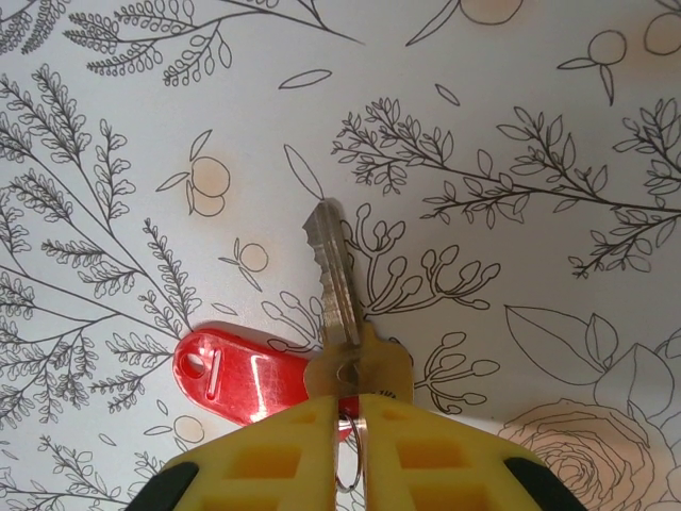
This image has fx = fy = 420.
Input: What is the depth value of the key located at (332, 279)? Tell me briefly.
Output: The distance between the lens and the key located at (332, 279) is 9 cm.
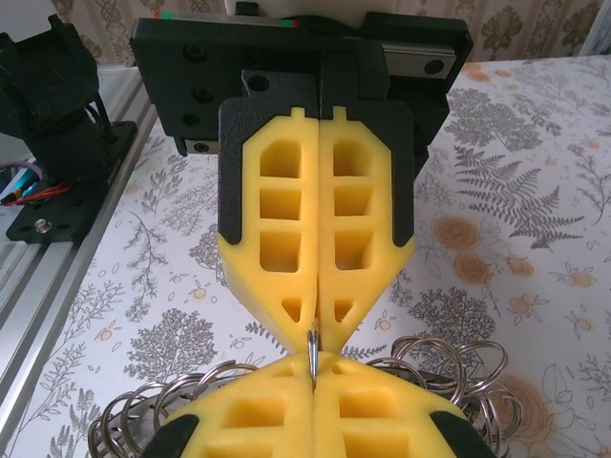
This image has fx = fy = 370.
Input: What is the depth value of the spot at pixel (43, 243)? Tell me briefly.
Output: The distance between the lens and the spot at pixel (43, 243) is 34 cm.
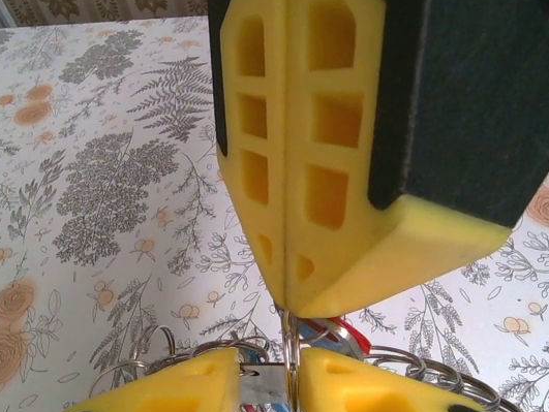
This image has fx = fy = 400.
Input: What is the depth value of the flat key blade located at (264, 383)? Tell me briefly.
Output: The distance between the lens and the flat key blade located at (264, 383) is 11 cm.
